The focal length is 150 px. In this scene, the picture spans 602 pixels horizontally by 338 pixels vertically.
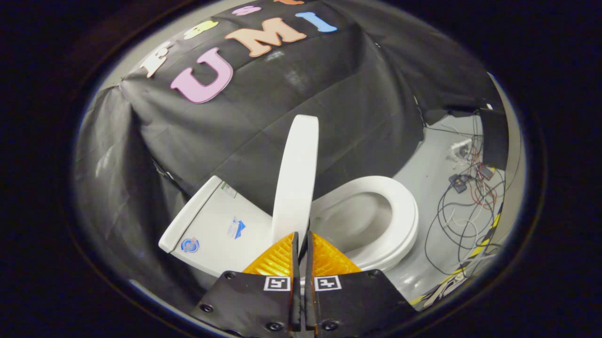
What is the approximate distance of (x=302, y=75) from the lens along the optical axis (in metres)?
0.58

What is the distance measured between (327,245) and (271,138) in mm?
634

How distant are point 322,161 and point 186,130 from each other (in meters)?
0.71

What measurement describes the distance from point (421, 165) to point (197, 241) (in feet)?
3.52

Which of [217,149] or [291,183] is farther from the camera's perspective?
[217,149]

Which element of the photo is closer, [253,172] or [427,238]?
[427,238]

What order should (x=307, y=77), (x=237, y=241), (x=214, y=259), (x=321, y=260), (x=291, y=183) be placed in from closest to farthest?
(x=321, y=260) < (x=291, y=183) < (x=214, y=259) < (x=237, y=241) < (x=307, y=77)

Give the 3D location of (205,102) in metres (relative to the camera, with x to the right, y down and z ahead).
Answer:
(-0.457, -0.387, 0.522)

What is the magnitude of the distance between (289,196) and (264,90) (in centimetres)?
65.1

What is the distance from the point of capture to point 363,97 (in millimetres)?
688

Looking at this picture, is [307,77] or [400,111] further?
[400,111]

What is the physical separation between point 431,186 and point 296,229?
0.79m

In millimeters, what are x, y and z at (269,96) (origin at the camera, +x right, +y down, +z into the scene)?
(-159, -403, 590)

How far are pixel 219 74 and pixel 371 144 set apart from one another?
2.938 feet

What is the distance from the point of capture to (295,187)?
13.9cm

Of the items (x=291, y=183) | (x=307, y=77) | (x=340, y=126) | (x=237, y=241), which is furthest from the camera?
(x=340, y=126)

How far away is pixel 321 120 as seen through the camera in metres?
0.69

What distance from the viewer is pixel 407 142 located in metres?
0.86

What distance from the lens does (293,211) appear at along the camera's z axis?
5.39 inches

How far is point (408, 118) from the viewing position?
807mm

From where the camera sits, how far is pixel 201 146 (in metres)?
0.59

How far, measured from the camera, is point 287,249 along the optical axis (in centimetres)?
10.8

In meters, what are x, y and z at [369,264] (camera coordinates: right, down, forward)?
(0.117, 0.186, 0.216)
